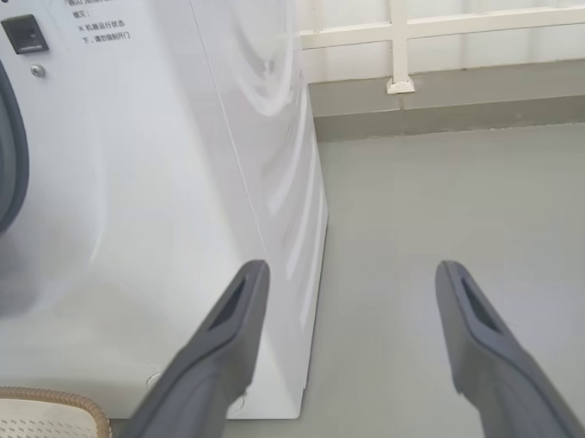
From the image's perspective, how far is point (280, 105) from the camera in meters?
0.473

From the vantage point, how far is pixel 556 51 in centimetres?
99.2

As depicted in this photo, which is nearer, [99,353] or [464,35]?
[99,353]

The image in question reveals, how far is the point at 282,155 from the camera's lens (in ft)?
1.534

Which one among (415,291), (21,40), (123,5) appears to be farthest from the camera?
(415,291)

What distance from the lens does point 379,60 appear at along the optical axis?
1072 mm

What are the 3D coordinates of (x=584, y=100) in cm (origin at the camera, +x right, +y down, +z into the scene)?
(65.4, -26.6, 86.7)

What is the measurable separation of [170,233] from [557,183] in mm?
724

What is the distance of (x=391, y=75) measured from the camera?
42.98 inches

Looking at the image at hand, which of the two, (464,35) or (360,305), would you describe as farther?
(464,35)

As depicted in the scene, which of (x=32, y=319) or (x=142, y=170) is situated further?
(x=32, y=319)

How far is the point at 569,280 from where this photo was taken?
0.582 m

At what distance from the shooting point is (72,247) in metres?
0.376

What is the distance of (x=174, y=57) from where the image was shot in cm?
25.4

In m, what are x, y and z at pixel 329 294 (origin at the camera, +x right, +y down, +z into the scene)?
(0.059, 0.117, 0.665)

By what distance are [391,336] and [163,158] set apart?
16.42 inches

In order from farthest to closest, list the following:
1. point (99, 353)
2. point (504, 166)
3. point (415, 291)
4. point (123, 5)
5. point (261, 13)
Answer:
point (504, 166), point (415, 291), point (99, 353), point (261, 13), point (123, 5)

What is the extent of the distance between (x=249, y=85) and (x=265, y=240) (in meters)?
0.142

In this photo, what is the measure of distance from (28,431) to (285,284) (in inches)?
13.25

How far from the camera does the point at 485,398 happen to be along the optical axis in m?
0.074

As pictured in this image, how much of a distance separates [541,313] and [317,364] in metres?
0.316

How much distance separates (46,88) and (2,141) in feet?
0.215

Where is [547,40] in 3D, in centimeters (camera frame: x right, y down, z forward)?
(64.1, -45.1, 97.8)
